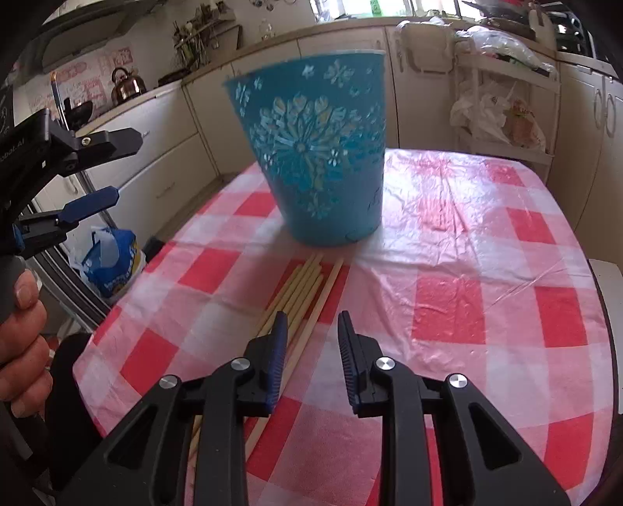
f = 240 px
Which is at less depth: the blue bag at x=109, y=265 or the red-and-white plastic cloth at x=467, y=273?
red-and-white plastic cloth

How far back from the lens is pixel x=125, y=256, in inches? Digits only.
21.0

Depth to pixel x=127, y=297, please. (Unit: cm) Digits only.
21.9

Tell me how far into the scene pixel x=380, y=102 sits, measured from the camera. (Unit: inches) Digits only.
5.5

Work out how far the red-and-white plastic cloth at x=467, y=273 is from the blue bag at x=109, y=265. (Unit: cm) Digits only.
77.7

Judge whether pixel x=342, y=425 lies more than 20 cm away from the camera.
No

